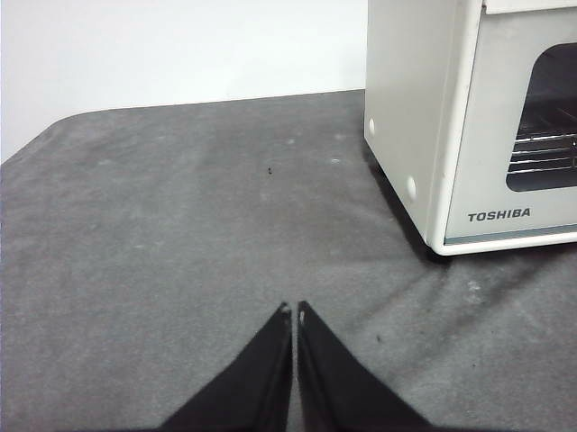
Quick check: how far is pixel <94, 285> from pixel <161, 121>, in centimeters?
Around 36.6 cm.
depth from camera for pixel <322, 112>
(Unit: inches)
Approximately 23.8 in.
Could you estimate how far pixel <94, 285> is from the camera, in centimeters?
It's about 31.3 cm away.
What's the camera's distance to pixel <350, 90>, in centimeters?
Maybe 68.3 cm.
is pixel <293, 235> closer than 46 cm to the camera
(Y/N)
Y.
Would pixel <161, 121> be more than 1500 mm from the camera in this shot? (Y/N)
N.
